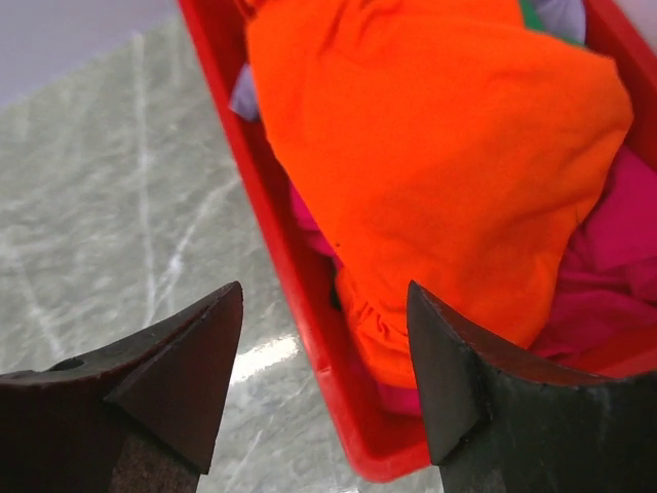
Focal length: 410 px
> Given the spot at 387,183 and the spot at 317,279, return the one closer to the camera.
A: the spot at 387,183
B: the spot at 317,279
A: the spot at 387,183
> How far apart are the spot at 387,183 and the spot at 68,180 in real space, point to point?
A: 0.356 m
B: 0.749 m
C: 0.169 m
A: 0.356 m
> Camera distance of the spot at 76,242?
A: 0.403 m
B: 0.775 m
A: 0.403 m
> what is distance of the spot at 49,251 to the camera
A: 0.219 m
B: 0.406 m
B: 0.406 m
> Is the spot at 228,48 in excess of 0.69 m from the lens?
A: Yes
B: No
B: No
